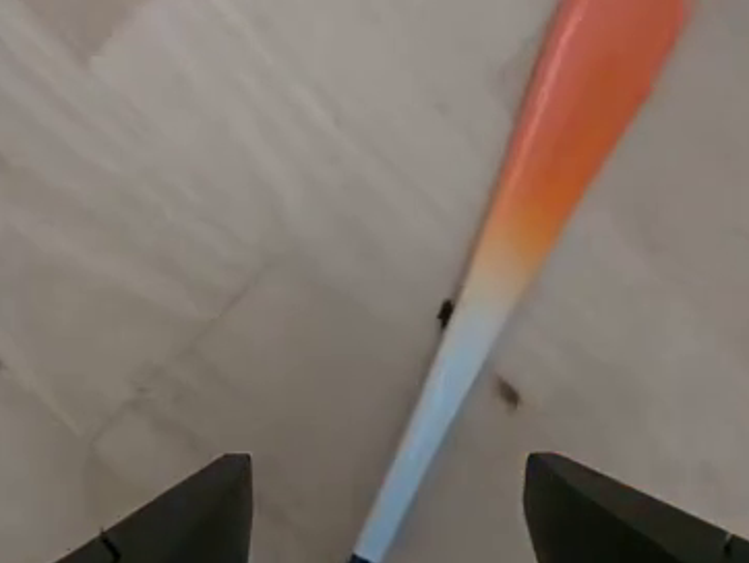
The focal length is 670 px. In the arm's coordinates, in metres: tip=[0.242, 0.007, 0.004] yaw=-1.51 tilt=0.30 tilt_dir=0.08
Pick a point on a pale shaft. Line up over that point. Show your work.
Pale shaft: at (433, 435)
Where the gripper would land: (380, 460)
Offset right in the picture ≈ 0.009 m
Offset up in the picture ≈ 0.004 m
Picture right, in the arm's axes = (cos(yaw), sin(yaw)) = (cos(-1.51), sin(-1.51)) = (0.061, -0.998)
Picture up, in the arm's axes = (-sin(yaw), cos(yaw)) = (0.998, 0.061)
Move = offset right × picture right + offset up × picture up = 0.009 × (0.061, -0.998) + 0.004 × (0.998, 0.061) = (0.005, -0.009) m
Goal = tip + move = (0.242, 0.007) + (0.005, -0.009) = (0.247, -0.002) m
Distance to move = √(0.005² + (-0.009)²) = 0.010 m
Lined up before the move (within 0.02 m)? 0.010 < 0.02, so yes
